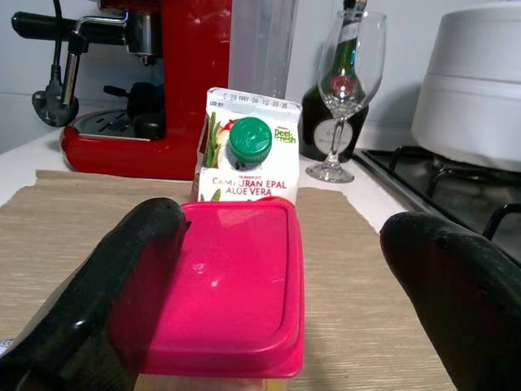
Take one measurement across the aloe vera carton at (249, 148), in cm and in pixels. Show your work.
True size ~ 7.1 cm
Opposite edges: (199, 143), (298, 154)
Size in the image = sqrt((298 - 199)**2 + (154 - 143)**2) = 100 px
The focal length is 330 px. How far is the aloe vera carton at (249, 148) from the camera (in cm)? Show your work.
Distance = focal length * true size / size in the image = 330 * 7.1 / 100 = 23.4 cm
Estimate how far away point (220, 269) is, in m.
0.113
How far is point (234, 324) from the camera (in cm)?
8.9
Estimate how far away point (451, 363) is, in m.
0.073
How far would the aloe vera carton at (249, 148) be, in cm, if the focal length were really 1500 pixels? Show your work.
Distance = focal length * true size / size in the image = 1500 * 7.1 / 100 = 106.5 cm
